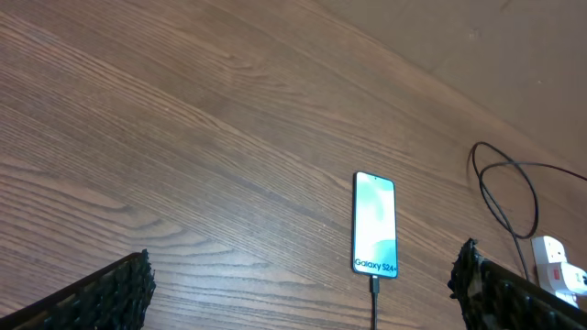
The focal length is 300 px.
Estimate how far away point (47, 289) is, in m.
0.287
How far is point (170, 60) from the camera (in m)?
0.435
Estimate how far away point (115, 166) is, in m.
0.352
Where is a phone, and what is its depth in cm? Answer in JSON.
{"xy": [373, 201], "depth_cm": 47.0}
